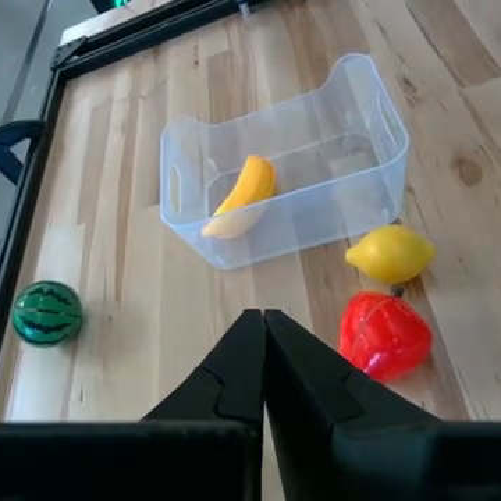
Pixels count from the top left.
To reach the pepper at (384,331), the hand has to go right.
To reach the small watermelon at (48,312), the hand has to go left.
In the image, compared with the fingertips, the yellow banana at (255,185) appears higher.
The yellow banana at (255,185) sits 31.1 cm from the gripper's fingertips.
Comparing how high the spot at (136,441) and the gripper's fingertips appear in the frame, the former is lower.
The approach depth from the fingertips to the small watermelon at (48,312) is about 26.2 cm.
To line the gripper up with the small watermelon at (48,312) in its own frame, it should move 17.3 cm to the left and 13.0 cm down.
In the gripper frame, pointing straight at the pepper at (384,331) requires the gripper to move down.
